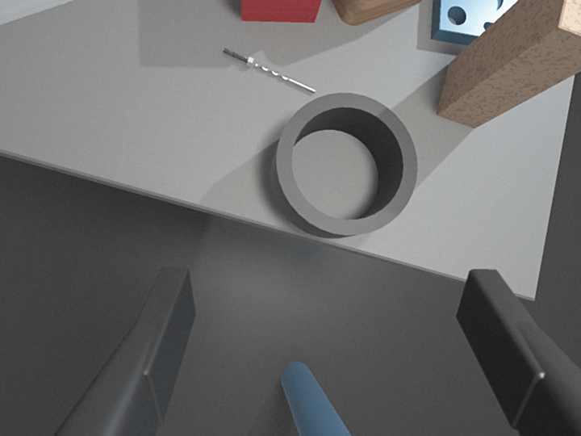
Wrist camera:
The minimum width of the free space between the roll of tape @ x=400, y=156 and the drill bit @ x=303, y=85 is 2 centimeters.
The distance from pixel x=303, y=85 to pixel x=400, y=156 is 10 centimeters.
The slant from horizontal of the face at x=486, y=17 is 1°.
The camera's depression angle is 81°.
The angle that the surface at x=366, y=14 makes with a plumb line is 0°.
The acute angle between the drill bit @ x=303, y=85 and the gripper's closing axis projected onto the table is 22°.
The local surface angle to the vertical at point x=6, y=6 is 0°.
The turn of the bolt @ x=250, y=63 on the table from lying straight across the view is 21°.
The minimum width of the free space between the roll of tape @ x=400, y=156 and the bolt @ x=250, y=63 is 6 centimeters.
